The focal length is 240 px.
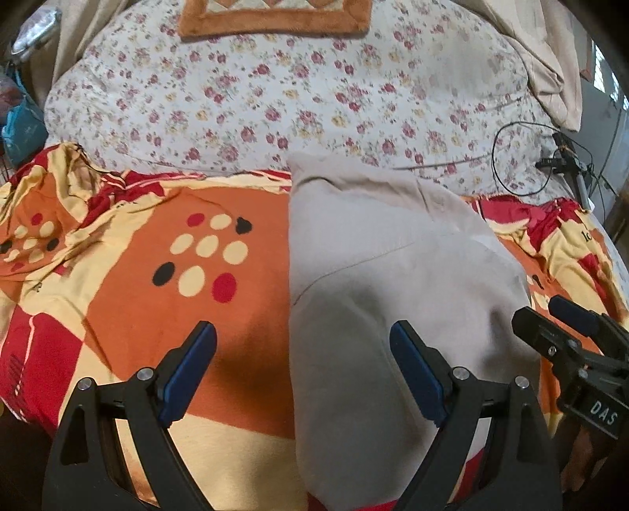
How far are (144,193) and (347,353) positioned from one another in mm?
430

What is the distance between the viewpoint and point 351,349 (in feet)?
0.419

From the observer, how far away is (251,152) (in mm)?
399

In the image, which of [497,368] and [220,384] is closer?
[497,368]

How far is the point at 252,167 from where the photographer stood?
41.0 centimetres

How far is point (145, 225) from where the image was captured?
0.278m

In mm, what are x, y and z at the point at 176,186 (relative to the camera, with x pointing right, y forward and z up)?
(-245, 367, 123)

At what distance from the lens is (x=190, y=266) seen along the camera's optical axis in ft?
0.759

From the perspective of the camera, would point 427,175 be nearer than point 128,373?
No

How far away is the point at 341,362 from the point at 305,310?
43 millimetres

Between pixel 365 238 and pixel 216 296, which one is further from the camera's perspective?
pixel 216 296

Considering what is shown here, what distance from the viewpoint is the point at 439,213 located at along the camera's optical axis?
22.5 cm

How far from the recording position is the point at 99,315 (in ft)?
0.557

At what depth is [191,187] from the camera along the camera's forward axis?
36.5 cm

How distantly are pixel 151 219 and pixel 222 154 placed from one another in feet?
0.598

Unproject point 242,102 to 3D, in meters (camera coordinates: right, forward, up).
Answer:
(-0.130, 0.370, 0.285)

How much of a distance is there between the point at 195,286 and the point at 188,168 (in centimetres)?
30.2

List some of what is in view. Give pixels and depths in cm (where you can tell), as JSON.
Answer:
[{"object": "beige-grey garment", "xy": [386, 283], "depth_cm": 15.7}, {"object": "small stand", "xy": [566, 165]}, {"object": "floral duvet", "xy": [274, 98], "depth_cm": 37.5}]
